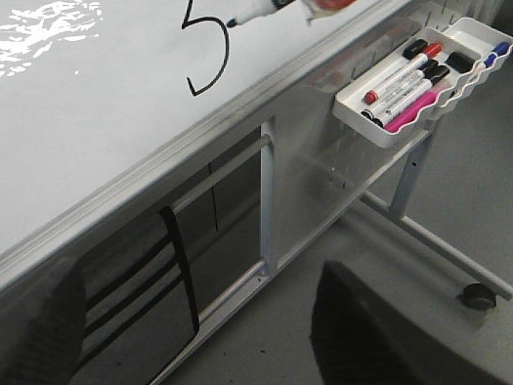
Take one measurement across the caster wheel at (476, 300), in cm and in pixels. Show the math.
Real size ≈ 6.3 cm
Opposite edges: (472, 309), (484, 285)
Apparent size = √((484 − 472)² + (309 − 285)²) = 27 px
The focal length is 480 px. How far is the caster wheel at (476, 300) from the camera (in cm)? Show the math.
Depth = focal length × real size / apparent size = 480 × 6.3 / 27 = 112.0 cm
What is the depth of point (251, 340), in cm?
106.5
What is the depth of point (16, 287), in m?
0.308
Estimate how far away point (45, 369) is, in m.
0.087
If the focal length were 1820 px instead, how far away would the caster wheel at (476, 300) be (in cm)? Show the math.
Depth = focal length × real size / apparent size = 1820 × 6.3 / 27 = 424.7 cm
